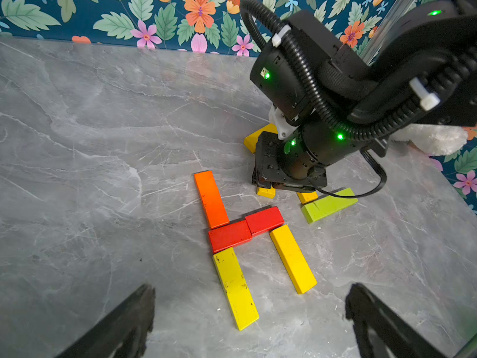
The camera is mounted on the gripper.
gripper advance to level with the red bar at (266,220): 0.193 meters
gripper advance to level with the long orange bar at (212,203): 0.195 meters
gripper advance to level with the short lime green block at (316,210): 0.230 meters
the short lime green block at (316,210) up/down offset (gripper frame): 0.117 meters down
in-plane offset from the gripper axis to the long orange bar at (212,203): 0.066 meters to the left; 0.079 meters down
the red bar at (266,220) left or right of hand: right
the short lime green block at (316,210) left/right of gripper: right
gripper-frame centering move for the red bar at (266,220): 0.017 meters to the right; 0.109 meters down
